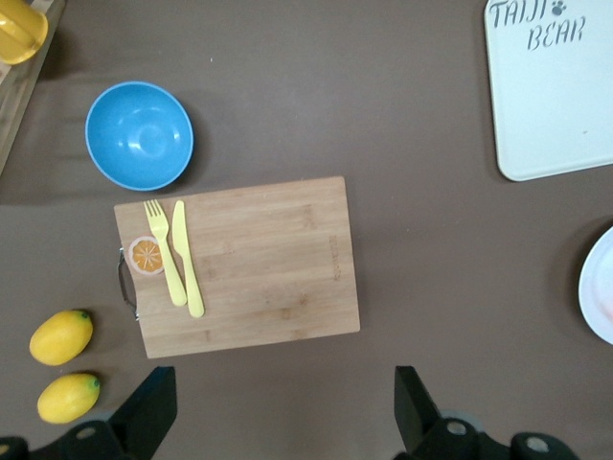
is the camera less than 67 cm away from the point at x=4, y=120 Yes.
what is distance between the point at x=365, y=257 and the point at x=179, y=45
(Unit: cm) About 39.7 cm.
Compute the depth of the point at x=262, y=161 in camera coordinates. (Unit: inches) About 21.0 in.
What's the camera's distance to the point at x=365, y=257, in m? About 0.564 m.
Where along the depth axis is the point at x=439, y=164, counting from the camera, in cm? About 54.5 cm.
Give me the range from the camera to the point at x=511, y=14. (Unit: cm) About 51.4 cm.
